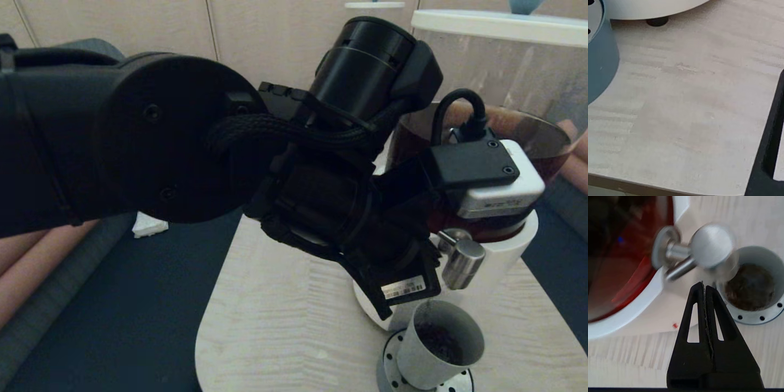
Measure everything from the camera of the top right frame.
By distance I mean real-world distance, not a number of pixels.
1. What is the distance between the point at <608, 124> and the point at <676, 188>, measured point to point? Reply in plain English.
Straight-line distance, the point at <608, 124> to the point at <676, 188>: 74 mm.
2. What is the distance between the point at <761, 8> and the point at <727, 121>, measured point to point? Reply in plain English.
Straight-line distance, the point at <761, 8> to the point at <727, 121>: 141 mm.
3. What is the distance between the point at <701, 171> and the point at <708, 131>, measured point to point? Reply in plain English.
Straight-line distance, the point at <701, 171> to the point at <708, 131>: 32 mm.
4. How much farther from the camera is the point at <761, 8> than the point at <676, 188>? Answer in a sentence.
The difference in camera distance, the point at <761, 8> minus the point at <676, 188>, is 112 mm.
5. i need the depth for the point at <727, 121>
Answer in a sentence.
The point at <727, 121> sits 256 mm from the camera.
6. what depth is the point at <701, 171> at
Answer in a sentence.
The camera sees the point at <701, 171> at a depth of 231 mm.
